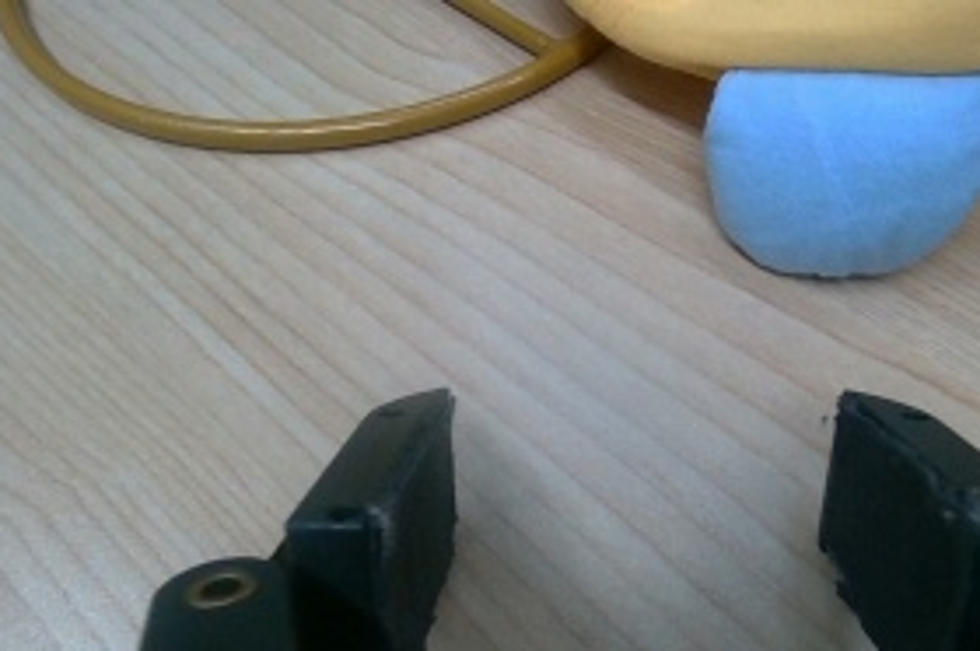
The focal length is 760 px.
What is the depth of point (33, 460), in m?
0.116
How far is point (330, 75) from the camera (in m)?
0.161
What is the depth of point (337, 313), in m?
0.130
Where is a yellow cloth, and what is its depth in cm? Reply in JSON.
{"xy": [904, 36], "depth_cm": 11.1}
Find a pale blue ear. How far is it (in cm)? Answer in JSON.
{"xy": [852, 155], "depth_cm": 11.6}
